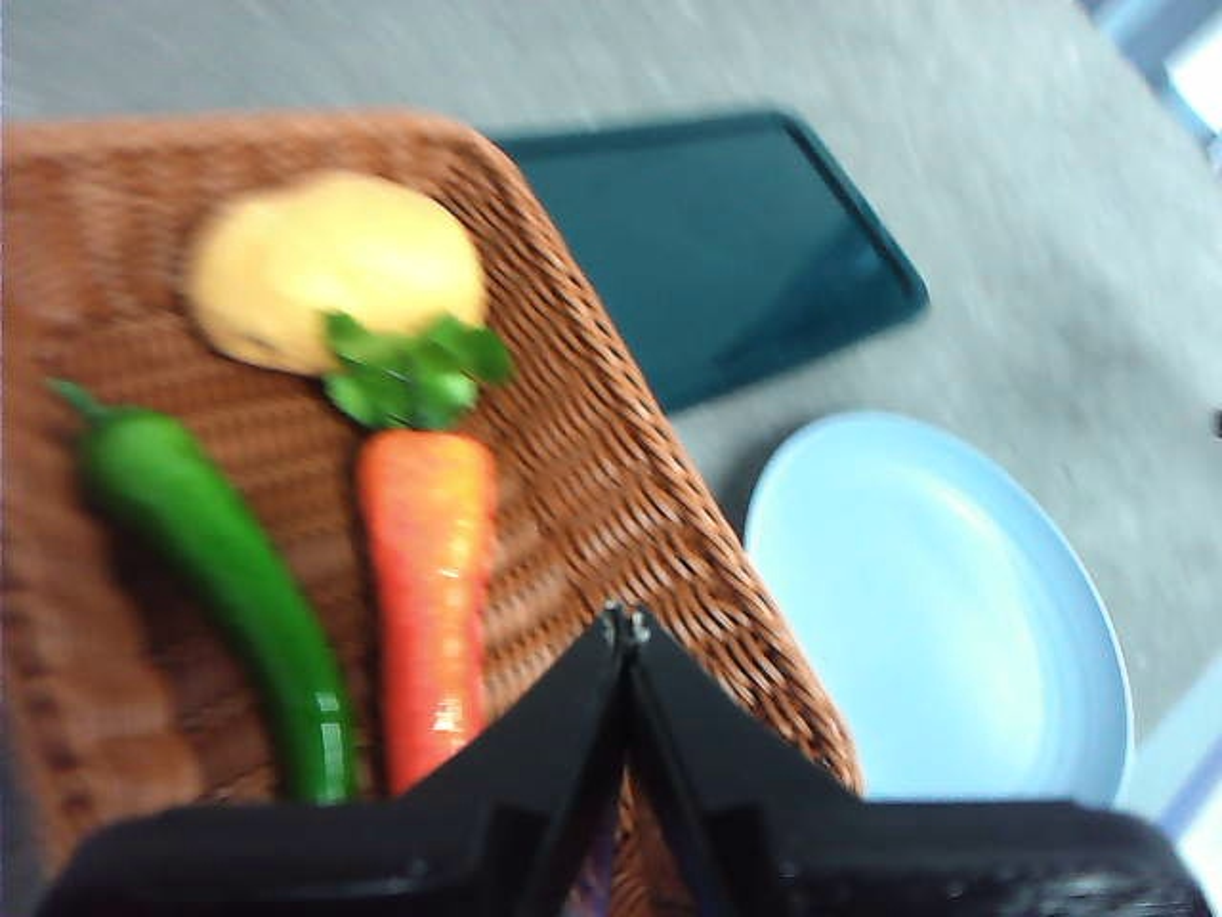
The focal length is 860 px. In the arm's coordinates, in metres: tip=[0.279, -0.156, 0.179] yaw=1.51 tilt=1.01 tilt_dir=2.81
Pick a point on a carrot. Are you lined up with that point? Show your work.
Carrot: at (430, 575)
Spot straight below the gripper: (409, 839)
Error right in the picture ≈ -0.012 m, after correcting for the viewing angle (in raw pixels, the point is right of the landing spot)
Error up in the picture ≈ 0.064 m
Picture right, in the arm's axes = (cos(yaw), sin(yaw)) = (cos(1.51), sin(1.51)) = (0.061, 0.998)
Picture up, in the arm's axes = (-sin(yaw), cos(yaw)) = (-0.998, 0.061)
Move = error right · picture right + error up · picture up = -0.012 · (0.061, 0.998) + 0.064 · (-0.998, 0.061) = (-0.065, -0.008) m
New position = tip + move = (0.279, -0.156) + (-0.065, -0.008) = (0.214, -0.164) m
Distance to move = √((-0.065)² + (-0.008)²) = 0.065 m
Lined up (within 0.02 m)? 0.065 ≥ 0.02, so no
